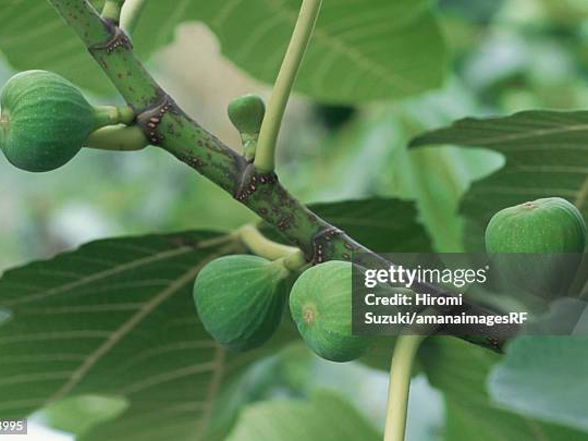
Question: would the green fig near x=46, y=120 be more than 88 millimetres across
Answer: No

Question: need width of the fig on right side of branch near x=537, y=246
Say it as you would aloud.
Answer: Thirty-eight millimetres

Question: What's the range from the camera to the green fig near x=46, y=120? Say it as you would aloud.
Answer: Five hundred thirty-eight millimetres

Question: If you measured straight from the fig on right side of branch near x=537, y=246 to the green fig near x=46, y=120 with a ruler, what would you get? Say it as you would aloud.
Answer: One hundred ninety millimetres

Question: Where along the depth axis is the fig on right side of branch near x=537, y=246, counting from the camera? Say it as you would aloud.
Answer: Five hundred thirty-six millimetres

